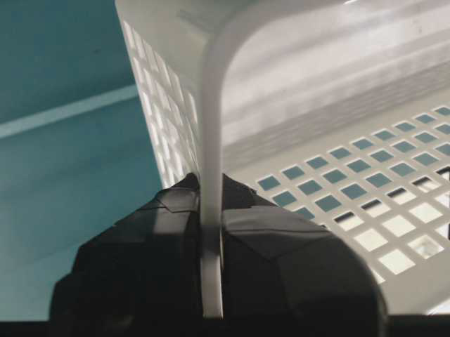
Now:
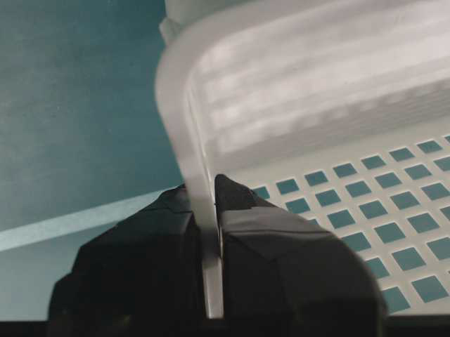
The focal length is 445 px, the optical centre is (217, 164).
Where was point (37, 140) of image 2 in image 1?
out of view
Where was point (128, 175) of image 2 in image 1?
[32, 90]
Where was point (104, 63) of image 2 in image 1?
[16, 26]
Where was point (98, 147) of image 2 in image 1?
[14, 73]
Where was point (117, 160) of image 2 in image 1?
[26, 81]
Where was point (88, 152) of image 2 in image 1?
[9, 76]
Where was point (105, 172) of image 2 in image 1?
[19, 88]
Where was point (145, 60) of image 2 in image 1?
[38, 24]
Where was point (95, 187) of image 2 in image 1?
[13, 98]
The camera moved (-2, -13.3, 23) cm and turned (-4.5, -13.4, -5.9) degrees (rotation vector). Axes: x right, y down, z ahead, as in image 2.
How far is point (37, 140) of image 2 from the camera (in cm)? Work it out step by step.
Match in image 1: out of view, so can't triangulate
Estimated depth ≈ 23.1 cm
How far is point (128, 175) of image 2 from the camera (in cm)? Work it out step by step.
Match in image 1: (32, 90)
Lens distortion: small
Corrected for the turn = (32, 90) rotated by (4.5, 13.4, 5.9) degrees = (153, 47)
Disparity in y = 47 - 175 = -128 px
Pixels from centre = 47 - 164 = -117 px
Depth = (focal length × move down - pixels from centre × move ahead) / disparity = (445 × (-13.3) - (-117) × 23) / (-128) = (-5918.5 - (-2691)) / (-128) = -3227.5 / (-128) = 25.2 cm
